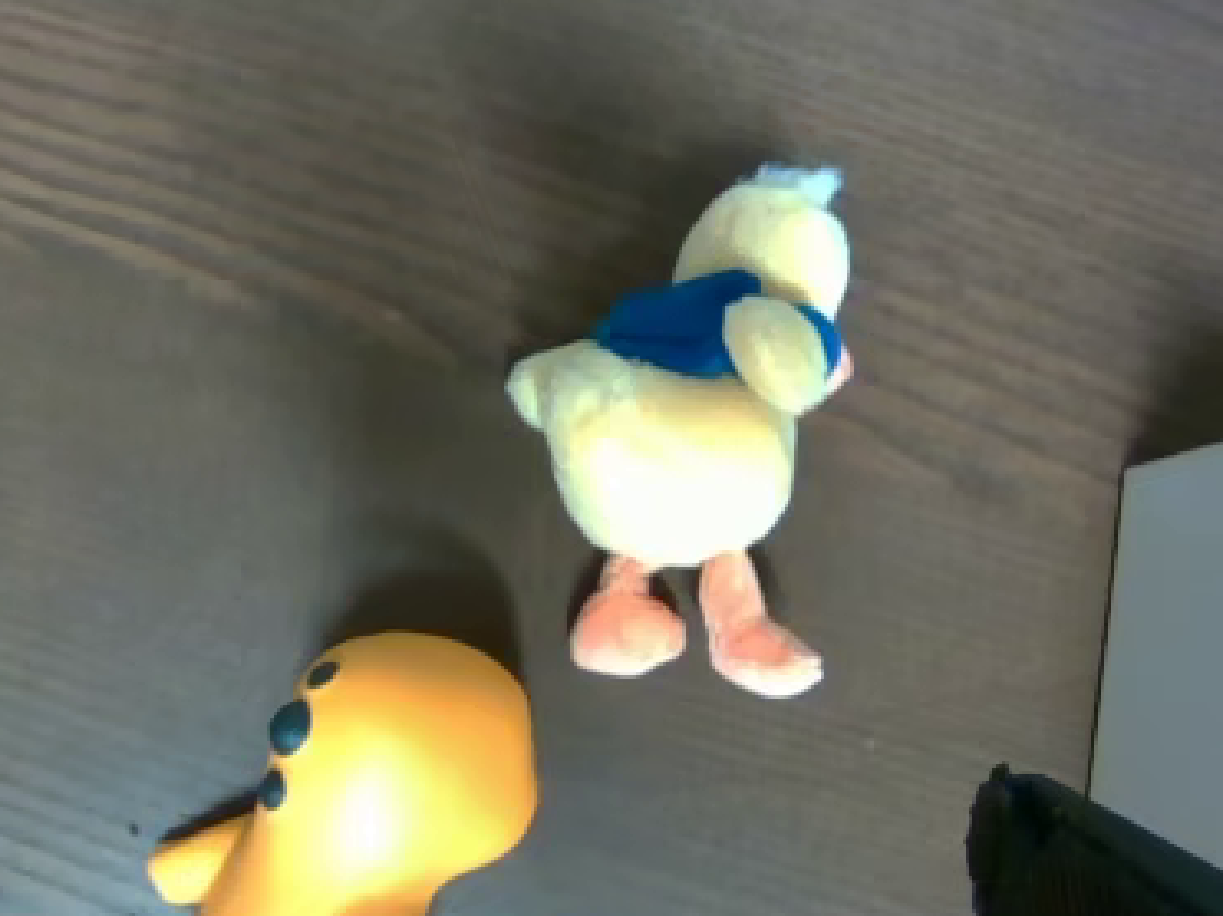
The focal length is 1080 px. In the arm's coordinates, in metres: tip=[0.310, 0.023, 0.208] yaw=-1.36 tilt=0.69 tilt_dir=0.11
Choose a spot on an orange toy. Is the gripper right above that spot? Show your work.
Orange toy: pixel (397, 799)
Spot straight below the gripper: (395, 754)
Gap right in the image ≈ 0.001 m
Gap up in the image ≈ -0.010 m
Image right, in the arm's axes = (cos(yaw), sin(yaw)) = (cos(-1.36), sin(-1.36)) = (0.209, -0.978)
Image up, in the arm's axes = (-sin(yaw), cos(yaw)) = (0.978, 0.209)
Move = gap right × image right + gap up × image up = 0.001 × (0.209, -0.978) + (-0.010) × (0.978, 0.209) = (-0.010, -0.003) m
Target = tip + move = (0.310, 0.023) + (-0.010, -0.003) = (0.300, 0.020) m
Distance to move = √((-0.010)² + (-0.003)²) = 0.010 m
Lined up (within 0.02 m)? 0.010 < 0.02, so yes
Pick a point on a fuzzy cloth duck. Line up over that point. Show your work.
Fuzzy cloth duck: pixel (667, 403)
Spot straight below the gripper: (395, 754)
Gap right in the image ≈ 0.065 m
Gap up in the image ≈ 0.085 m
Image right, in the arm's axes = (cos(yaw), sin(yaw)) = (cos(-1.36), sin(-1.36)) = (0.209, -0.978)
Image up, in the arm's axes = (-sin(yaw), cos(yaw)) = (0.978, 0.209)
Move = gap right × image right + gap up × image up = 0.065 × (0.209, -0.978) + 0.085 × (0.978, 0.209) = (0.097, -0.046) m
Target = tip + move = (0.310, 0.023) + (0.097, -0.046) = (0.407, -0.023) m
Distance to move = √(0.097² + (-0.046)²) = 0.107 m
Lined up before the move (within 0.02 m)? 0.107 ≥ 0.02, so no
